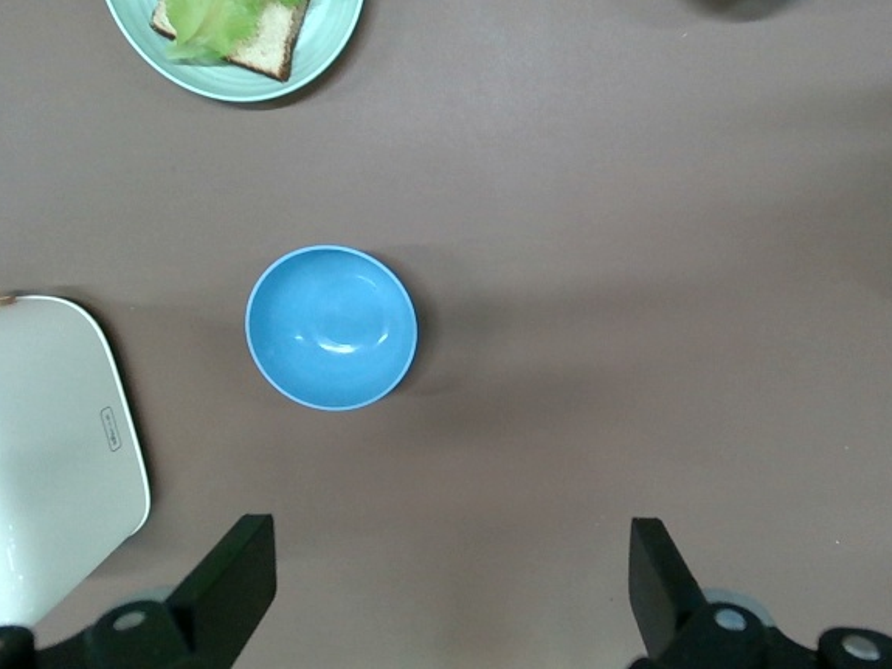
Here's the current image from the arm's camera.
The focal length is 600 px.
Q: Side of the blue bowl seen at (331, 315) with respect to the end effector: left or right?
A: My answer: left.
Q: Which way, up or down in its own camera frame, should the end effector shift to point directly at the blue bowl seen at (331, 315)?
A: Up from the camera's view.
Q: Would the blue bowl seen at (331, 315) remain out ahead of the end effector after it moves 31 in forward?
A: nope
